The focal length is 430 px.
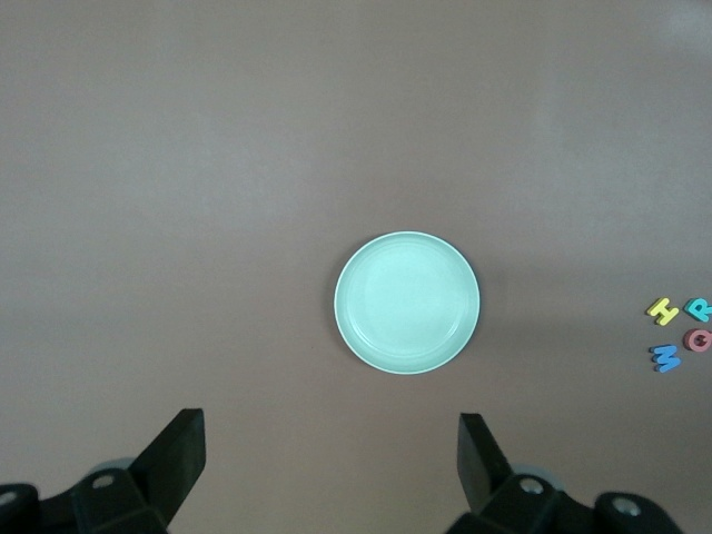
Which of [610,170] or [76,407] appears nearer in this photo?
[610,170]

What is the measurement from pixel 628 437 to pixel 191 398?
0.653 m

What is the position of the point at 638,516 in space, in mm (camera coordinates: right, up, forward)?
(60, -53, 92)

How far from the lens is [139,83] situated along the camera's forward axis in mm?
585

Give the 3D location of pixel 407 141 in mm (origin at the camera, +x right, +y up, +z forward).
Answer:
(66, 178, 591)

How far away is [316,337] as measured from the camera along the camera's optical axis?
0.625 metres

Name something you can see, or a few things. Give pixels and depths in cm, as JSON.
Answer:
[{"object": "mint plate", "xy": [408, 302], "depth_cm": 61.3}]

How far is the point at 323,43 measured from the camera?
0.577 m

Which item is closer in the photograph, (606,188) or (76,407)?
(606,188)

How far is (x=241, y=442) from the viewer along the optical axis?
2.116 feet

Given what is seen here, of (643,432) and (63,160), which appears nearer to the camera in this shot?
(63,160)

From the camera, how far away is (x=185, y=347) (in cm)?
62.8

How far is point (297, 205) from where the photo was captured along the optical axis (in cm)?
60.3

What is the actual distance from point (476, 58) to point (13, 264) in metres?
0.713

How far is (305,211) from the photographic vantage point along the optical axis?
604 millimetres

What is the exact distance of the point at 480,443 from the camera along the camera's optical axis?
5.01 inches

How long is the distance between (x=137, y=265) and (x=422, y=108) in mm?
457

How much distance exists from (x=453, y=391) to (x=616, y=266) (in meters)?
0.293
